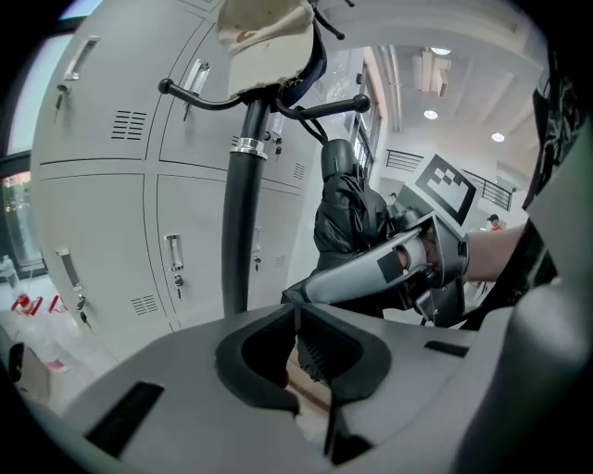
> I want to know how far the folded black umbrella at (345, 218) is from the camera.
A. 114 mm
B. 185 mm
A.
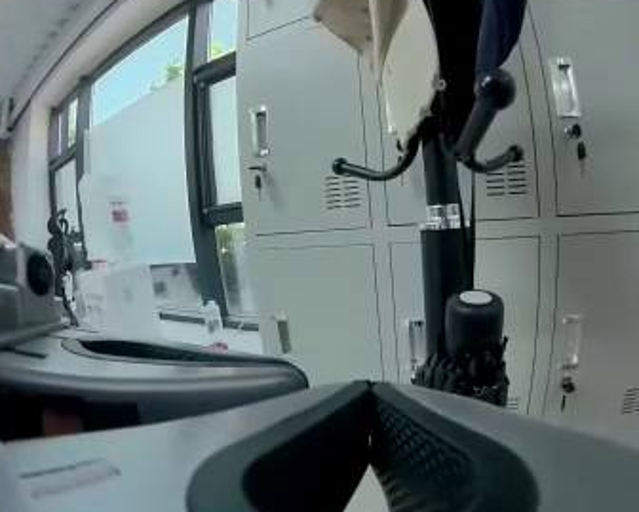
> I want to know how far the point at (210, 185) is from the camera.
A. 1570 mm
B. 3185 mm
A.
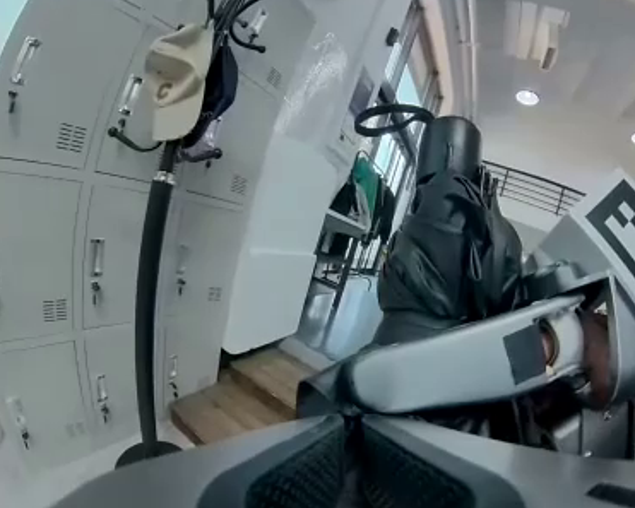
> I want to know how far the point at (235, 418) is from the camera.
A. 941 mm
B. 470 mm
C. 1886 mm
A.
